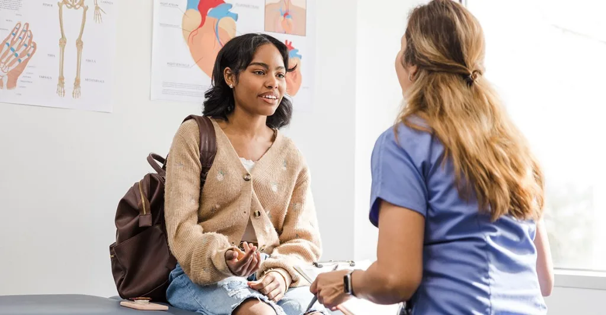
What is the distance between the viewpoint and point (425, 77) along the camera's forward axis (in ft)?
4.44

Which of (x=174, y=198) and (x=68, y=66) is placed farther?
(x=68, y=66)

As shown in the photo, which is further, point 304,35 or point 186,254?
point 304,35

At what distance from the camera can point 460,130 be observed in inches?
49.0

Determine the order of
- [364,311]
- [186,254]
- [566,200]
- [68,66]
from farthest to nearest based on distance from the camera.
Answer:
[566,200], [68,66], [186,254], [364,311]

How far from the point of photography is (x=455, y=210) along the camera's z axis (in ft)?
4.05

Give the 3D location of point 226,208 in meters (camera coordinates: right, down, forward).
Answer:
(-0.25, 0.17, 2.12)

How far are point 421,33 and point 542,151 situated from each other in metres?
2.27

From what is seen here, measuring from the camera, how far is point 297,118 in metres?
3.29

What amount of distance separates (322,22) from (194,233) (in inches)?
68.8

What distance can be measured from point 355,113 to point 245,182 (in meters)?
1.42

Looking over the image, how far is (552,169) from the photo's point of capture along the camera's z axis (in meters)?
3.35

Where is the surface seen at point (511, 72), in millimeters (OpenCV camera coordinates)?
(1144, -465, 3527)

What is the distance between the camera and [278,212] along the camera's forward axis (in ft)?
7.32

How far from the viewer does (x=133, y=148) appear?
2.91 meters

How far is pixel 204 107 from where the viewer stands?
2.39m

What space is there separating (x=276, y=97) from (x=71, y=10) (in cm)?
114

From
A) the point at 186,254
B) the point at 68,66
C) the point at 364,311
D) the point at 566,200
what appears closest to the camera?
the point at 364,311

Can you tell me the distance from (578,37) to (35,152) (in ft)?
8.83

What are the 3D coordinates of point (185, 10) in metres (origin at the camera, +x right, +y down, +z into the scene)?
(-0.56, -0.70, 3.05)

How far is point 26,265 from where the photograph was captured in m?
2.69

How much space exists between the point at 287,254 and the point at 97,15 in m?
1.48
